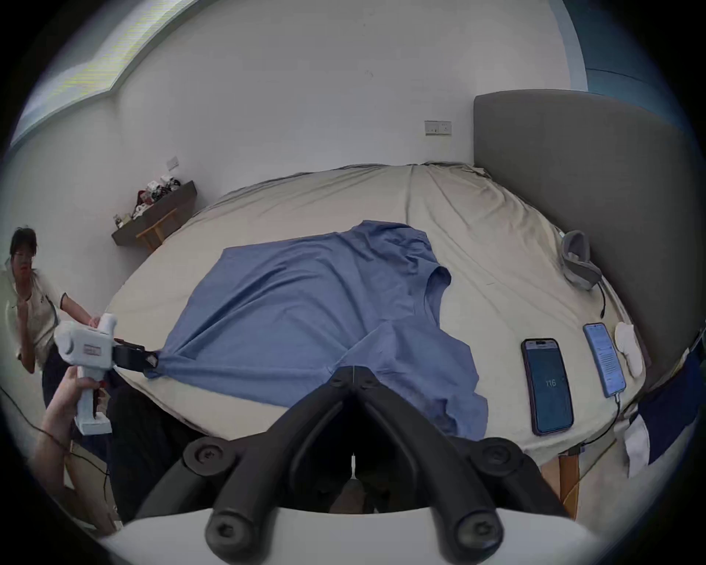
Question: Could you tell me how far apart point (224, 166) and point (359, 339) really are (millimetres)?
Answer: 1769 millimetres

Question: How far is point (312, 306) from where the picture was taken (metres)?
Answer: 0.396 metres

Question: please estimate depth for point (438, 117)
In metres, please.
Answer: 0.988 metres

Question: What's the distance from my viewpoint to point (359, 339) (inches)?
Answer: 12.7 inches

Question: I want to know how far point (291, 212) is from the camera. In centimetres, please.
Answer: 79.4 centimetres

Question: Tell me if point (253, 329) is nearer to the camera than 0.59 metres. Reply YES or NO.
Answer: YES

